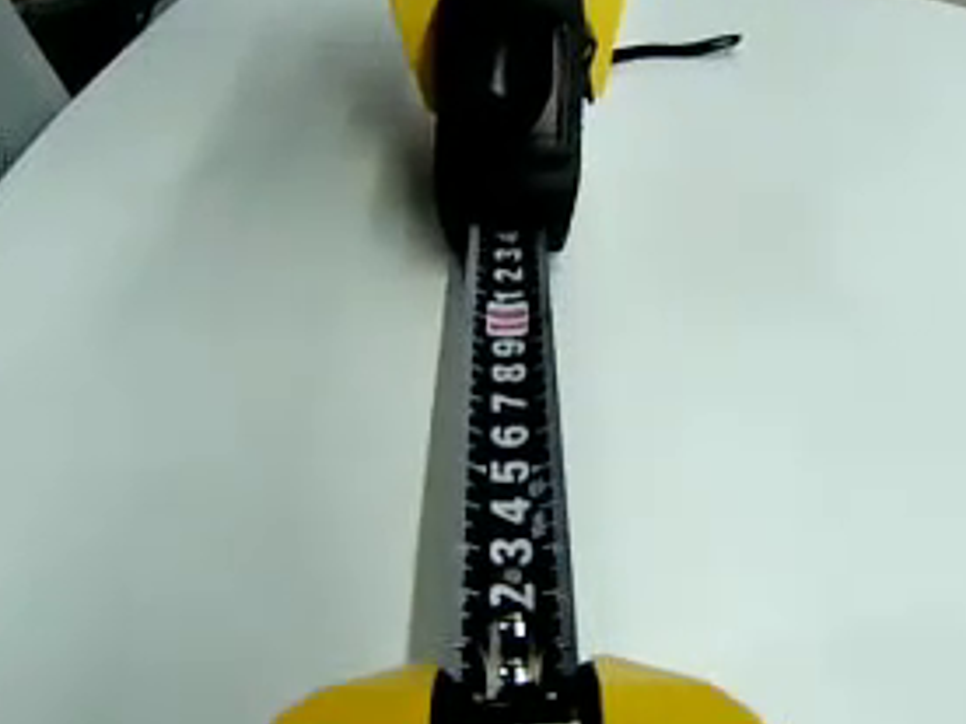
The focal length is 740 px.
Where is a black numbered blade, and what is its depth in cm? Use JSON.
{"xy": [519, 606], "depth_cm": 12.8}
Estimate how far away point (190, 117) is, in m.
0.305
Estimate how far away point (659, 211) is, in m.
0.265
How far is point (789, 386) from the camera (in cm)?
20.6
